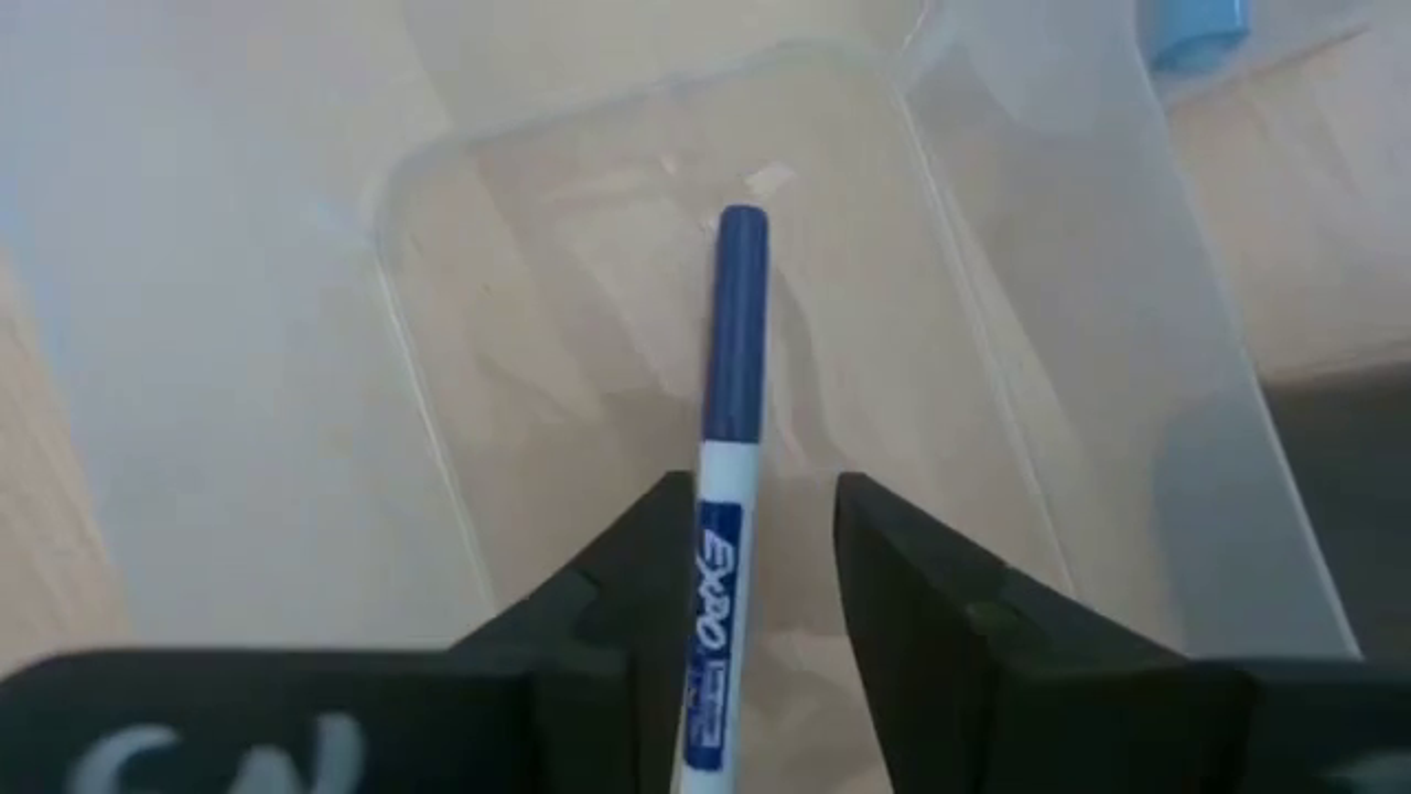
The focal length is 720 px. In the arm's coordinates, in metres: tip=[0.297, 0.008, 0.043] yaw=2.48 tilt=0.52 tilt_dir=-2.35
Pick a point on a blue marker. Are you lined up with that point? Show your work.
Blue marker: at (728, 477)
Where the gripper would land: (745, 518)
Gap right in the picture ≈ -0.003 m
Gap up in the picture ≈ 0.008 m
Picture right, in the arm's axes = (cos(yaw), sin(yaw)) = (cos(2.48), sin(2.48)) = (-0.789, 0.614)
Picture up, in the arm's axes = (-sin(yaw), cos(yaw)) = (-0.614, -0.789)
Move = gap right × picture right + gap up × picture up = -0.003 × (-0.789, 0.614) + 0.008 × (-0.614, -0.789) = (-0.003, -0.008) m
New position = tip + move = (0.297, 0.008) + (-0.003, -0.008) = (0.294, 0.000) m
Distance to move = √((-0.003)² + (-0.008)²) = 0.009 m
Lined up (within 0.02 m)? 0.009 < 0.02, so yes
